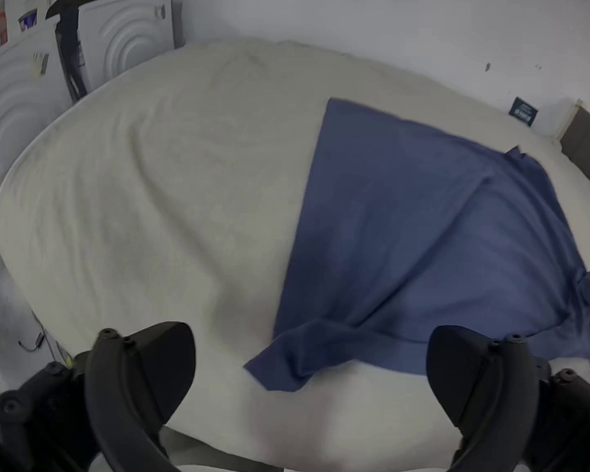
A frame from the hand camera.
Along the viewing direction, how far away is point (429, 150)?
34.0 cm
Estimate the distance between the camera and point (484, 138).
42.4 cm
how far is it point (449, 238) to point (429, 150)
18.9 cm
How far off is point (449, 238) from whoever took this picture?
24.0 cm
Tell me which of point (293, 190) and point (443, 395) is more distant from the lens.
Point (293, 190)
Along the viewing direction, how far away is point (276, 71)?
50.6 cm
